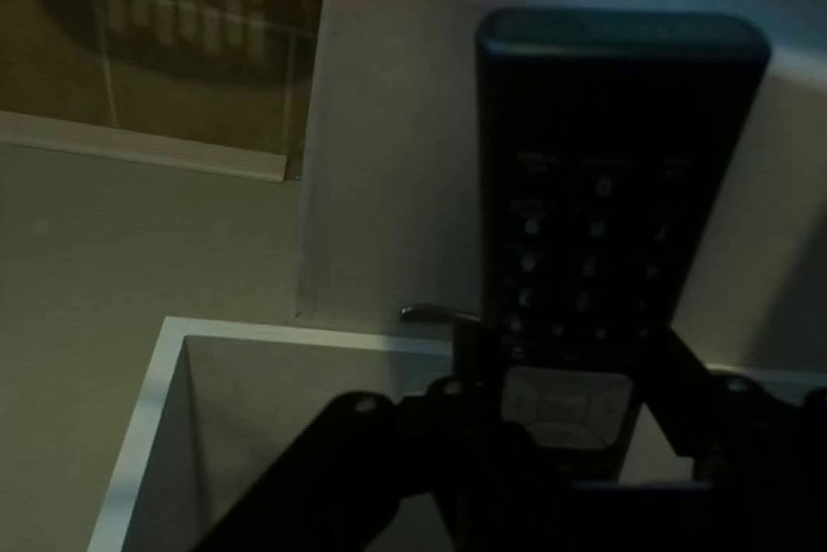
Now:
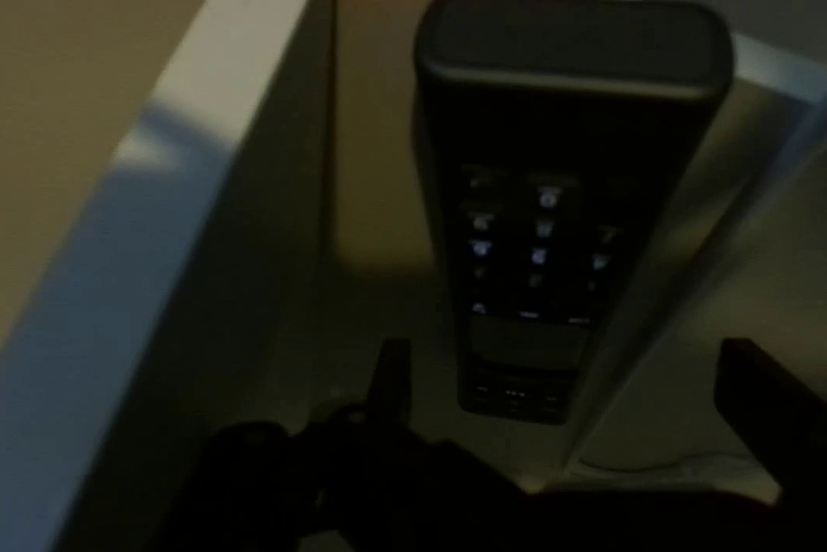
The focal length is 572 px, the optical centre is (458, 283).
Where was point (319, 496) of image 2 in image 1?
on the gripper
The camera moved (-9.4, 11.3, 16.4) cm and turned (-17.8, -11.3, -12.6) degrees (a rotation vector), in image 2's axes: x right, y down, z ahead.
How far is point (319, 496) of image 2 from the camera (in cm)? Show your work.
Match in image 1: it moves with the camera, so can't triangulate
Depth: about 11.4 cm
